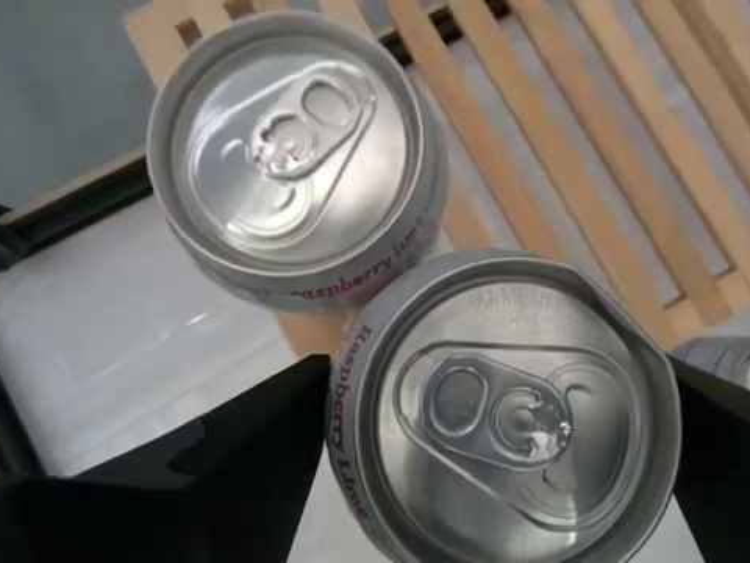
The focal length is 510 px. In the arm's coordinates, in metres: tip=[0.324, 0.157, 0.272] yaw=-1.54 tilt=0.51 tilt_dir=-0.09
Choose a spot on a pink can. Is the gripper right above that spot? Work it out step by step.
Pink can: pixel (510, 402)
Where the gripper would land: (479, 375)
Error right in the image ≈ 0.002 m
Error up in the image ≈ -0.004 m
Image right, in the arm's axes = (cos(yaw), sin(yaw)) = (cos(-1.54), sin(-1.54)) = (0.031, -1.000)
Image up, in the arm's axes = (-sin(yaw), cos(yaw)) = (1.000, 0.031)
Move = error right · image right + error up · image up = 0.002 · (0.031, -1.000) + (-0.004) · (1.000, 0.031) = (-0.004, -0.002) m
Target = tip + move = (0.324, 0.157) + (-0.004, -0.002) = (0.320, 0.155) m
Distance to move = √((-0.004)² + (-0.002)²) = 0.004 m
Lined up (within 0.02 m)? 0.004 < 0.02, so yes
